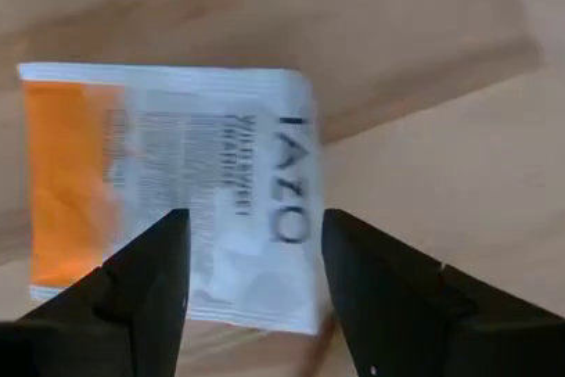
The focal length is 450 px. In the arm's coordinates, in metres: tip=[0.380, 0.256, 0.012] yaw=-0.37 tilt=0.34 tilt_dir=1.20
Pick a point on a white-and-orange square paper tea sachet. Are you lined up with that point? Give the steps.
White-and-orange square paper tea sachet: pixel (172, 189)
Spot straight below the gripper: (261, 217)
Error right in the image ≈ -0.024 m
Error up in the image ≈ 0.008 m
Image right, in the arm's axes = (cos(yaw), sin(yaw)) = (cos(-0.37), sin(-0.37)) = (0.932, -0.362)
Image up, in the arm's axes = (-sin(yaw), cos(yaw)) = (0.362, 0.932)
Move = error right * image right + error up * image up = -0.024 * (0.932, -0.362) + 0.008 * (0.362, 0.932) = (-0.019, 0.016) m
Target = tip + move = (0.380, 0.256) + (-0.019, 0.016) = (0.361, 0.272) m
Length of the move = sqrt((-0.019)^2 + 0.016^2) = 0.025 m
Lined up (within 0.02 m)? 0.025 >= 0.02, so no
